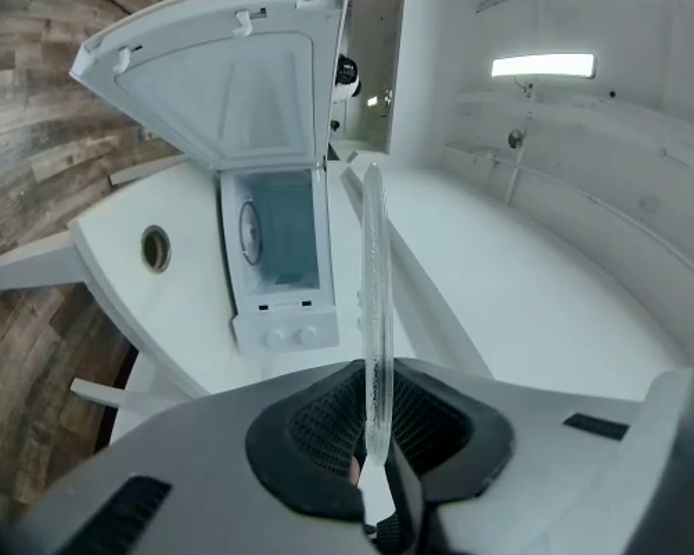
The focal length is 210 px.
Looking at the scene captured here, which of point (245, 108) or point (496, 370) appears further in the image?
point (496, 370)

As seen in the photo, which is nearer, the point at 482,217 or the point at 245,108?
the point at 245,108

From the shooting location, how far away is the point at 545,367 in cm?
53.1

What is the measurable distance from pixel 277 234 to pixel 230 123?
0.463 m

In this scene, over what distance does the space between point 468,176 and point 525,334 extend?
2.633 m

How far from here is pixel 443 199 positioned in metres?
1.790

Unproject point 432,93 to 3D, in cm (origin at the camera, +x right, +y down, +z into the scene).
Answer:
(125.5, -282.3, 231.6)

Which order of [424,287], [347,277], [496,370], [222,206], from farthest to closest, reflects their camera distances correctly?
[347,277] > [424,287] > [496,370] > [222,206]

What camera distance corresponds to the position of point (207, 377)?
13.57 inches

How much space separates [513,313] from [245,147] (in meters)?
1.060

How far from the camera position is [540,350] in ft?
1.907

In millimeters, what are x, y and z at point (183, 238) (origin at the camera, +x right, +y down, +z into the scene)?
(-289, -61, 320)

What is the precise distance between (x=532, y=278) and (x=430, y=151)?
9.730 feet

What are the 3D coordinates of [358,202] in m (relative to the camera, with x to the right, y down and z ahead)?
(0.106, -0.774, 2.069)

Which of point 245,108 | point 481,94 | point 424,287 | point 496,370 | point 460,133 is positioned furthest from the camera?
point 460,133

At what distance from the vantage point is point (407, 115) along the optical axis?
2.538 m

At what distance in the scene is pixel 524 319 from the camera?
0.702 meters

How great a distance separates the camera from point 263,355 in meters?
0.492

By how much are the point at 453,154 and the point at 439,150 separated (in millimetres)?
353

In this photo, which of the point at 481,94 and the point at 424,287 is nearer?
the point at 424,287

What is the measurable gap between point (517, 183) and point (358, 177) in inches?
72.69

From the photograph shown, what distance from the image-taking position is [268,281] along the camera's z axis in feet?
1.963

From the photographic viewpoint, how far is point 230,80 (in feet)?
0.495
